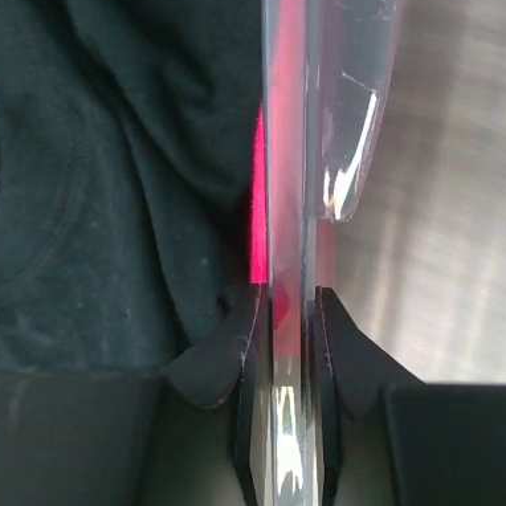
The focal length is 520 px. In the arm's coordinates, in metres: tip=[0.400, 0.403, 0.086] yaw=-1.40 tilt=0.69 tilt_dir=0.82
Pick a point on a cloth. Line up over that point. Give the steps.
Cloth: at (69, 62)
Spot straight below the gripper: (367, 232)
Error right in the picture: about -0.115 m
Error up in the picture: about 0.062 m
Picture right, in the arm's axes = (cos(yaw), sin(yaw)) = (cos(-1.40), sin(-1.40)) = (0.170, -0.985)
Picture up, in the arm's axes = (-sin(yaw), cos(yaw)) = (0.985, 0.170)
Move = error right * picture right + error up * picture up = -0.115 * (0.170, -0.985) + 0.062 * (0.985, 0.170) = (0.042, 0.124) m
Target = tip + move = (0.400, 0.403) + (0.042, 0.124) = (0.442, 0.527) m
Distance to move = sqrt(0.042^2 + 0.124^2) = 0.131 m
Lined up before the move (within 0.02 m)? 0.131 >= 0.02, so no
